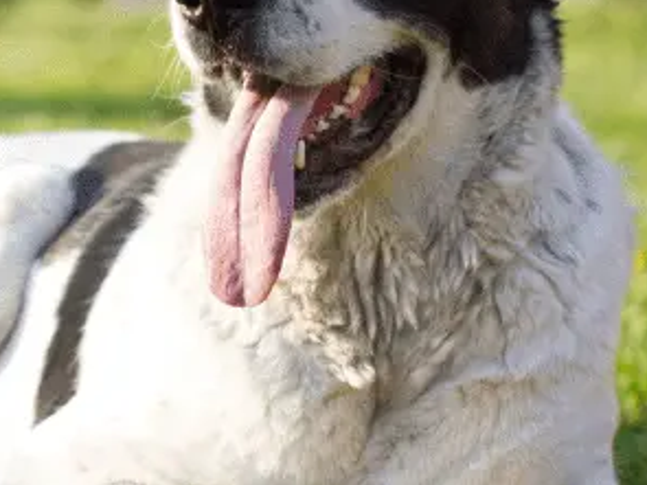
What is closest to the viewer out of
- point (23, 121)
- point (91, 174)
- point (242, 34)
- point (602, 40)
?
point (242, 34)

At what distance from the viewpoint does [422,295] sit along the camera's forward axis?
11.3 ft

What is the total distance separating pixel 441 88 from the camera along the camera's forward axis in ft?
11.1

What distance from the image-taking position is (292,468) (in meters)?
3.37

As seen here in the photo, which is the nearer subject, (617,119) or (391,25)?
(391,25)

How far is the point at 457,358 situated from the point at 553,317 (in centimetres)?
18

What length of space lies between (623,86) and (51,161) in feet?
16.6

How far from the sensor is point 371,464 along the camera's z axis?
3.40 m

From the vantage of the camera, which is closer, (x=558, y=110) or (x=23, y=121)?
(x=558, y=110)

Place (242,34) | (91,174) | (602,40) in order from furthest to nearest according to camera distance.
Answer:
(602,40) → (91,174) → (242,34)

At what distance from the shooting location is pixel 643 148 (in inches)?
310

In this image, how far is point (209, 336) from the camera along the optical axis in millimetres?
3484

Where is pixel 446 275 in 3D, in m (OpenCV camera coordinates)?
(0.21, 0.06, 3.46)

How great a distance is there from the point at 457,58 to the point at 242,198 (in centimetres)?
44

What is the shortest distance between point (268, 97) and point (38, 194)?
1037mm

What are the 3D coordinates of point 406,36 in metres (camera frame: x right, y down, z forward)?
(0.14, -0.34, 3.34)

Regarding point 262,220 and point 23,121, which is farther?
point 23,121

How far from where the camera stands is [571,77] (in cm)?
921

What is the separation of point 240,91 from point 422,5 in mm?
338

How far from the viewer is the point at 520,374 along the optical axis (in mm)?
3416

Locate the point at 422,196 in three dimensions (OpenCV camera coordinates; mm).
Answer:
(170, -79, 3449)

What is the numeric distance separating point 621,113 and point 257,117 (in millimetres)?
5317

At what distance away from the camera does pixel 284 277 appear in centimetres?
347
